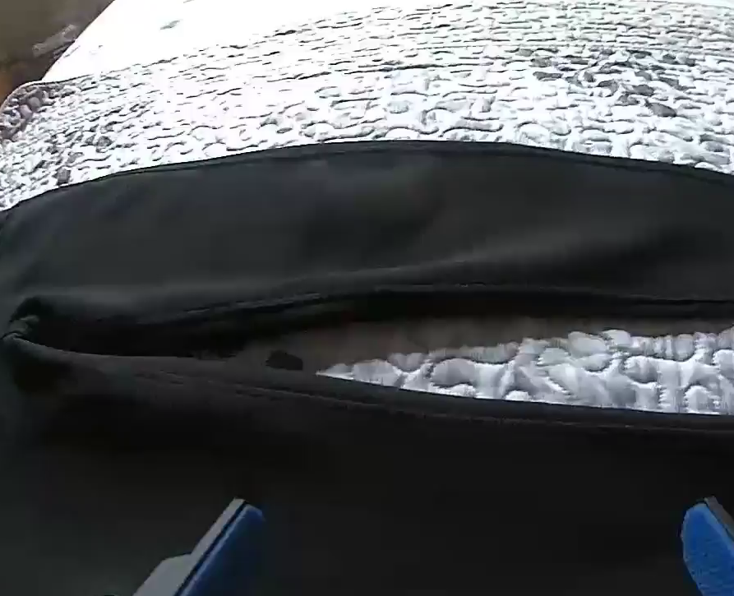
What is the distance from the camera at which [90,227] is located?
1.295ft

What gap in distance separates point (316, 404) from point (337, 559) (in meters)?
0.077

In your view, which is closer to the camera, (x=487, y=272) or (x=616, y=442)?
(x=616, y=442)

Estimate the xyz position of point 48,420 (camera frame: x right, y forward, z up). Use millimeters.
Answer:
(-220, 285, -71)

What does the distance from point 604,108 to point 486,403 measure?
0.283m

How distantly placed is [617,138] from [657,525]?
0.279 metres

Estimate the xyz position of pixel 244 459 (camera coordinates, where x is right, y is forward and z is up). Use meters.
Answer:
(-0.066, 0.247, -0.080)

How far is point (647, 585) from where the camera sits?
0.174m

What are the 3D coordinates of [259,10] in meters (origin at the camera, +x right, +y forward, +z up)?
(-0.188, 0.683, 0.446)

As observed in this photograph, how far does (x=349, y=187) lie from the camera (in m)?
0.341

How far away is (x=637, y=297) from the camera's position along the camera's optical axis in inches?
9.92

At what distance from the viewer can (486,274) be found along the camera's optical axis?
271mm

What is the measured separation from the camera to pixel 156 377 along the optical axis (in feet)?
0.893

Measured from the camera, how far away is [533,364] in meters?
0.251

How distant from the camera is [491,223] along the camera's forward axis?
297 millimetres

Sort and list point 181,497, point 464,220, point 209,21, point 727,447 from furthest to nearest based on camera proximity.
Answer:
point 209,21, point 464,220, point 181,497, point 727,447

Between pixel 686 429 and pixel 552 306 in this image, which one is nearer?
pixel 686 429

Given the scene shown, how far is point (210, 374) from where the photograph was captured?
0.270 m

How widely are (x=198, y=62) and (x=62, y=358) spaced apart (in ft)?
1.523

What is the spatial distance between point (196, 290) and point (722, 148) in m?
0.396

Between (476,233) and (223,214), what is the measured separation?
0.182 metres

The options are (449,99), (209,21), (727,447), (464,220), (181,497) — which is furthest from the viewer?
(209,21)

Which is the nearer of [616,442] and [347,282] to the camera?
[616,442]
